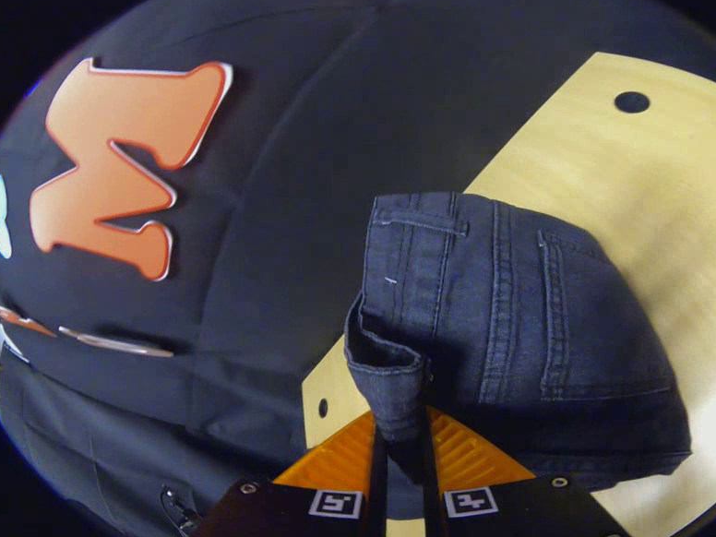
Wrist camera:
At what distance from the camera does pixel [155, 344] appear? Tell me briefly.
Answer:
565 millimetres or so.
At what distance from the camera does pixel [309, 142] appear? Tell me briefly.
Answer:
324 millimetres or so.
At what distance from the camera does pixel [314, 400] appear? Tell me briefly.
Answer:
665 millimetres or so.
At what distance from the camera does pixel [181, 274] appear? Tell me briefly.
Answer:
421 millimetres or so.
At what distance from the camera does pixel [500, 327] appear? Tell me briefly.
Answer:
122 millimetres or so.
